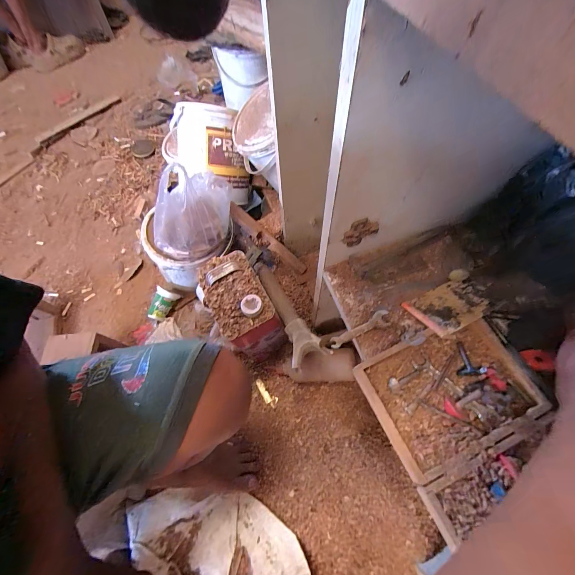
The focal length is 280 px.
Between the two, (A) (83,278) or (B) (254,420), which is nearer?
(B) (254,420)

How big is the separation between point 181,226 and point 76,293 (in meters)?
0.576

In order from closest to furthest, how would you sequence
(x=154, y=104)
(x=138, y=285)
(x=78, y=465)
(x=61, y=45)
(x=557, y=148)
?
(x=557, y=148) → (x=78, y=465) → (x=138, y=285) → (x=154, y=104) → (x=61, y=45)

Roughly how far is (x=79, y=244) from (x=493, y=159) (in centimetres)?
122.1

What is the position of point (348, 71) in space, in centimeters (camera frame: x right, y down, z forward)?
(3.9, -14.0, 18.2)

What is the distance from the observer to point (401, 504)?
486 mm

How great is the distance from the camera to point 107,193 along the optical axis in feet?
3.694

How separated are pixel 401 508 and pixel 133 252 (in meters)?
1.015

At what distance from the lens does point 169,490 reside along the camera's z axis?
1.947 feet

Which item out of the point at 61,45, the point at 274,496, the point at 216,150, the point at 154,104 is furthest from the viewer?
the point at 61,45

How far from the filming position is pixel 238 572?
0.538 m

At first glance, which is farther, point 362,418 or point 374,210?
point 362,418

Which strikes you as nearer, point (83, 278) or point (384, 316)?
point (384, 316)

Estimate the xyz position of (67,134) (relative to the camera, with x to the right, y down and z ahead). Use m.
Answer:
(-1.059, -0.736, 1.351)

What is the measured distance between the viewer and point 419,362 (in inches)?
13.12

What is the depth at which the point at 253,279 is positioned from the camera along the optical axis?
548 mm

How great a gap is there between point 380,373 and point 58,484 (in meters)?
0.389

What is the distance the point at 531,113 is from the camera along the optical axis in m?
0.239

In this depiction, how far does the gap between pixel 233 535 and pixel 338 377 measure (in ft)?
1.233

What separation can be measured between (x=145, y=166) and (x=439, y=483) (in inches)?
53.65

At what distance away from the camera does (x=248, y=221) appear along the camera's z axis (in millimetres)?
652

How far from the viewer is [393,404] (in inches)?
12.34

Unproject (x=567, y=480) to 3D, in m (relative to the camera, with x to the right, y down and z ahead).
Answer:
(0.171, 0.118, 0.171)
